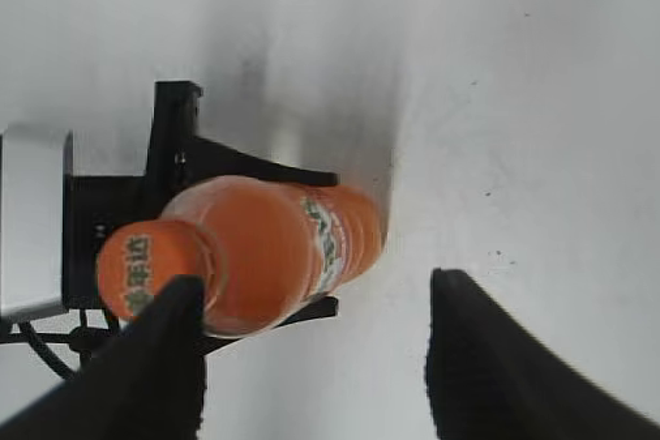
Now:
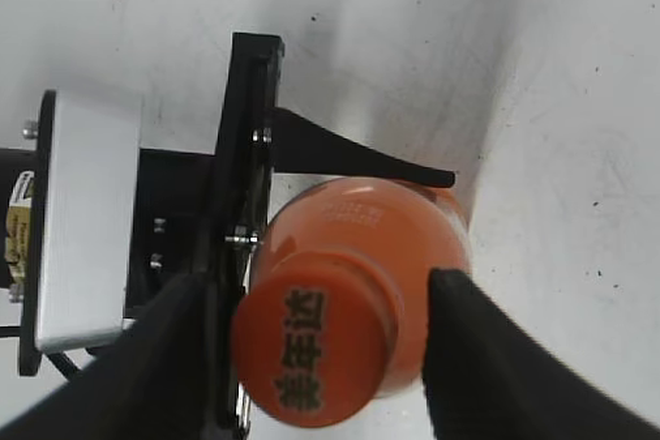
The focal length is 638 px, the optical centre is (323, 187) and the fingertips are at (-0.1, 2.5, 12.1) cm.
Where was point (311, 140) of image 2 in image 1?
[215, 158]
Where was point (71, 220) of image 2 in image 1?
[17, 224]
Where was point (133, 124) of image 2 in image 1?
[58, 151]
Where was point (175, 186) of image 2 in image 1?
[110, 202]
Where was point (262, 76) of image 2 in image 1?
[181, 113]
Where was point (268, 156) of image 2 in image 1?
[185, 173]
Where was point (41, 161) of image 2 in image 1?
out of view
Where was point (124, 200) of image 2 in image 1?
[54, 207]
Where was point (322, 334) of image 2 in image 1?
[148, 263]
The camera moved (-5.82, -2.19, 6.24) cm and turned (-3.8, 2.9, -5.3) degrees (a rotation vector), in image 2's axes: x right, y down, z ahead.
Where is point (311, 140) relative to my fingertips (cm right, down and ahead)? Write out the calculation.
In image 1: (215, 158)
Lens distortion: small
Without the rotation = (215, 158) rotated by (3.8, -2.9, 5.3) degrees = (186, 103)
Shift in x = 186 - 311 = -125 px
Pixels from centre = 186 - 323 = -137 px
Depth = (focal length × move right - pixels from centre × move ahead) / shift = (638 × (-5.82) - (-137) × 6.24) / (-125) = (-3713.16 - (-854.88)) / (-125) = -2858.28 / (-125) = 22.9 cm
Right of the camera = (x - centre x) × depth / focal length = (311 - 323) × 22.9 / 638 = -0.4 cm
Down from the camera = (y - centre y) × depth / focal length = (140 - 187) × 22.9 / 638 = -1.7 cm
Offset = (right, down, depth) - fingertips = (-0.4, -1.7, 22.9) - (-0.1, 2.5, 12.1) = (-0.3, -4.2, 10.8) cm
Between the fingers? no
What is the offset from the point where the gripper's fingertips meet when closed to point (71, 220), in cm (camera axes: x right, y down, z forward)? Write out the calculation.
In image 1: (17, 224)
Lens distortion: small
Without the rotation = (17, 224) rotated by (3.8, -2.9, 5.3) degrees = (-24, 151)
Shift in x = -24 - 71 = -95 px
Pixels from centre = -24 - 323 = -347 px
Depth = (focal length × move right - pixels from centre × move ahead) / shift = (638 × (-5.82) - (-347) × 6.24) / (-95) = (-3713.16 - (-2165.28)) / (-95) = -1547.88 / (-95) = 16.3 cm
Right of the camera = (x - centre x) × depth / focal length = (71 - 323) × 16.3 / 638 = -6.4 cm
Down from the camera = (y - centre y) × depth / focal length = (220 - 187) × 16.3 / 638 = 0.8 cm
Offset = (right, down, depth) - fingertips = (-6.4, 0.8, 16.3) - (-0.1, 2.5, 12.1) = (-6.3, -1.7, 4.2) cm
Between the fingers? no
